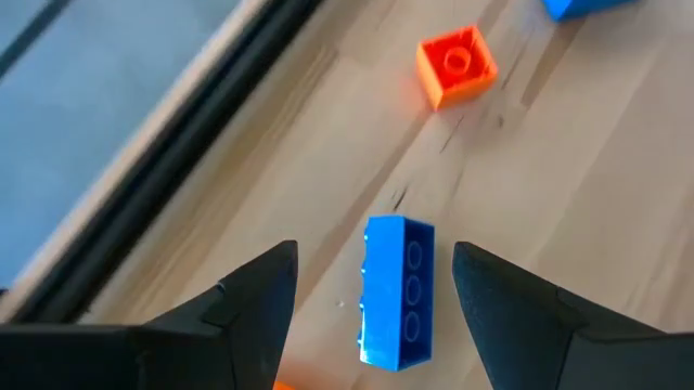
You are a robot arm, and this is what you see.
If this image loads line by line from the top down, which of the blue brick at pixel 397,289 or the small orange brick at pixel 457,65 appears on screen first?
The small orange brick.

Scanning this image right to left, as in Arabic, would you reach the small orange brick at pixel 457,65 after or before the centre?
Before.

